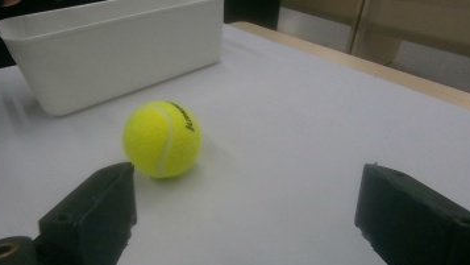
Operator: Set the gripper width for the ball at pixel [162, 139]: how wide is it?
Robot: about 6.4 centimeters
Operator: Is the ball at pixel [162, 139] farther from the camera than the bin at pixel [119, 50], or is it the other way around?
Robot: the bin
